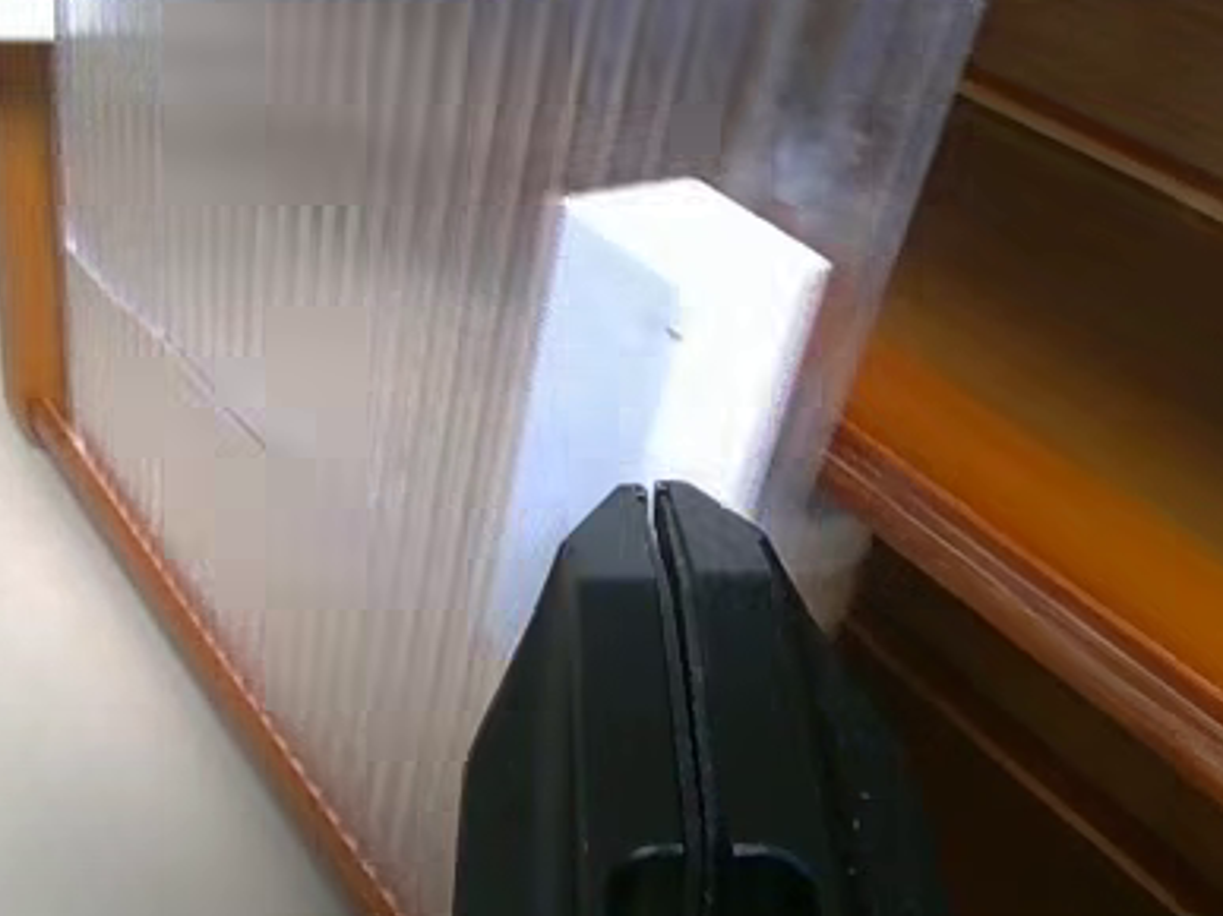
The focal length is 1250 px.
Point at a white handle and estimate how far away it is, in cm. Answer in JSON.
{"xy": [646, 349], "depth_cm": 10.3}
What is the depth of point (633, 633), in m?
0.083
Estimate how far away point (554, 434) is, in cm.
11.5
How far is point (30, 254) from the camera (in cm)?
31.6
